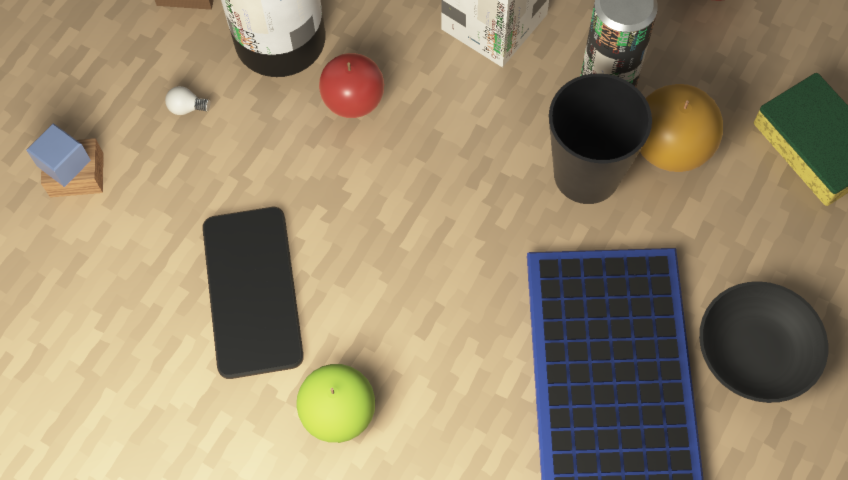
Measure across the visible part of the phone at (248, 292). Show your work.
True size ≈ 7.3 cm
Endpoints: (210, 298), (294, 287)
Apparent size = √((294 - 210)² + (298 - 287)²) = 85 px
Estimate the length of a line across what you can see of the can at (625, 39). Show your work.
True size ≈ 5.0 cm
Endpoints: (589, 32), (647, 43)
Apparent size = √((647 - 589)² + (43 - 32)²) = 59 px
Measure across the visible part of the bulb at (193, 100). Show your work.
True size ≈ 4.0 cm
Endpoints: (165, 100), (209, 100)
Apparent size = 209 - 165 = 44 px
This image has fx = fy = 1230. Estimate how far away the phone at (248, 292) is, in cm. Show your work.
Distance = focal length · true size / apparent size = 1230 · 7.3 / 85 = 105.6 cm
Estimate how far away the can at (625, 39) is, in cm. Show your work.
Distance = focal length · true size / apparent size = 1230 · 5.0 / 59 = 104.2 cm
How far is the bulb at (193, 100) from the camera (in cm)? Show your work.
Distance = focal length · true size / apparent size = 1230 · 4.0 / 44 = 111.8 cm
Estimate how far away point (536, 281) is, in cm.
105.9
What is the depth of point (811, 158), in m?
1.08
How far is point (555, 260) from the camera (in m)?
1.06
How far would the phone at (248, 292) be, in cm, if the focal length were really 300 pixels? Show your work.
Distance = focal length · true size / apparent size = 300 · 7.3 / 85 = 25.8 cm
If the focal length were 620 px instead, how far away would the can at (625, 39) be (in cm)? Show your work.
Distance = focal length · true size / apparent size = 620 · 5.0 / 59 = 52.5 cm
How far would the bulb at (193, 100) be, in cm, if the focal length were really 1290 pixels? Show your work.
Distance = focal length · true size / apparent size = 1290 · 4.0 / 44 = 117.3 cm
